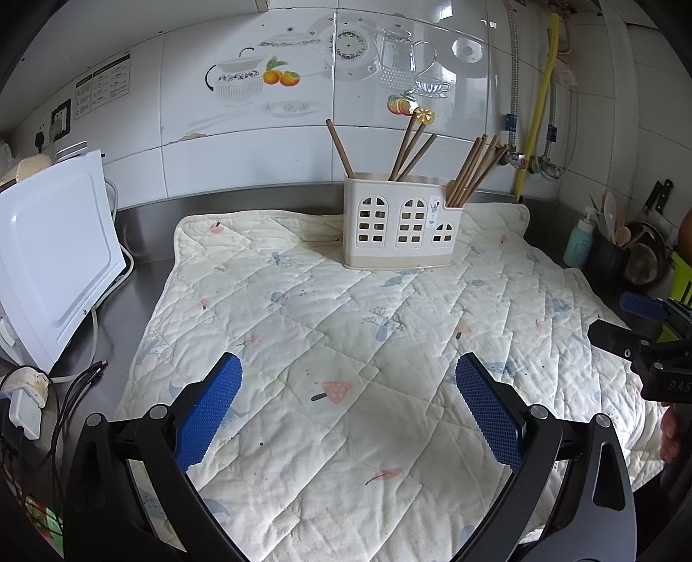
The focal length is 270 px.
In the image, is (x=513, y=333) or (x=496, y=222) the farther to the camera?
(x=496, y=222)

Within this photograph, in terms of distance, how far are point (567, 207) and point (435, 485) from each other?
765mm

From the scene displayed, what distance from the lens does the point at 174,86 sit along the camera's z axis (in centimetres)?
30.7

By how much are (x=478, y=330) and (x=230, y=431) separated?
11.65 inches

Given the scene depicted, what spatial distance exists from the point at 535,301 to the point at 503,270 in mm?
102

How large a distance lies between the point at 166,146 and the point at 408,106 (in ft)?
1.518

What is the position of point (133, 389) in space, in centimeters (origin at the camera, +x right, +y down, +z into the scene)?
(-22.6, 11.5, 19.4)

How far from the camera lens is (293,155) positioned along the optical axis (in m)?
0.437

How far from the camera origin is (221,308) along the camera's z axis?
1.062 feet

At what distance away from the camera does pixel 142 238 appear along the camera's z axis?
430 millimetres

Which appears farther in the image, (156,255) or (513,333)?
(156,255)

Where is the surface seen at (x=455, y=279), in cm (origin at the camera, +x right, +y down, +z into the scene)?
(17.2, -0.2, 40.6)

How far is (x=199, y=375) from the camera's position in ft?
0.746

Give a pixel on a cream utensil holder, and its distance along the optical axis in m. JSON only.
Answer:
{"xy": [400, 225], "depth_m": 0.391}

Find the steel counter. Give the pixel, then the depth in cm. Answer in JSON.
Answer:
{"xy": [143, 277], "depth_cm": 40.1}

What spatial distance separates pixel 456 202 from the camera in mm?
385

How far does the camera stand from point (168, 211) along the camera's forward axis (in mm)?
420

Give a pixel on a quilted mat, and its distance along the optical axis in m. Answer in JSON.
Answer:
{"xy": [346, 346], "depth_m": 0.280}

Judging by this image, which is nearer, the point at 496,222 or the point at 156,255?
the point at 156,255

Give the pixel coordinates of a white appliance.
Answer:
[52,255]

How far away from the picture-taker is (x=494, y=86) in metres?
0.403
